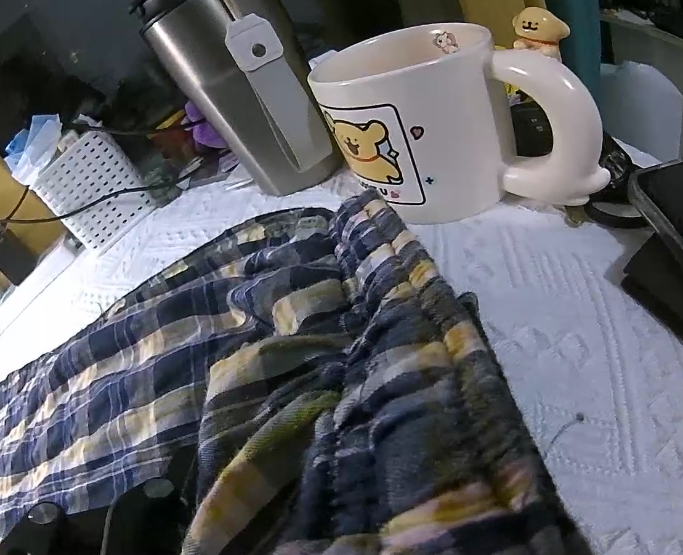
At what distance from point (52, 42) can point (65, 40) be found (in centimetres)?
1.8

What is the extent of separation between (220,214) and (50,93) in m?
0.312

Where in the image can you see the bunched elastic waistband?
(379,452)

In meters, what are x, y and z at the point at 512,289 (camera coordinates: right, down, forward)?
(0.069, 0.003, 0.142)

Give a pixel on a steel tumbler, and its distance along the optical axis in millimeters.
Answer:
[238, 77], 191 millimeters

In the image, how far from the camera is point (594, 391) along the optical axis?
0.335 feet

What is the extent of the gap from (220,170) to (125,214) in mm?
115

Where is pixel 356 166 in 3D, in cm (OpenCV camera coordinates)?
(0.9, -5.6, 18.6)

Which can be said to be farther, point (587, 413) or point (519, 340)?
point (519, 340)

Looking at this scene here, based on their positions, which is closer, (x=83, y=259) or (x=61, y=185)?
(x=61, y=185)

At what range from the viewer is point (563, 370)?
0.112 metres

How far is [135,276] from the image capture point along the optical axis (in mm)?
275

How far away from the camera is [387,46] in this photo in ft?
0.643

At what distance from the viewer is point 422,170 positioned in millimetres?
165

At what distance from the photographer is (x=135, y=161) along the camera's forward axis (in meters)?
0.344

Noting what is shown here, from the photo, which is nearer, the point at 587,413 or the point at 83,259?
the point at 587,413

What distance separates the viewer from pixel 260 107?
0.205 meters

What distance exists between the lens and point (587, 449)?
0.298 ft

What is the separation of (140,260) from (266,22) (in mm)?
220

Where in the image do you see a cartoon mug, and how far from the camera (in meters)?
(428, 125), 0.149 meters
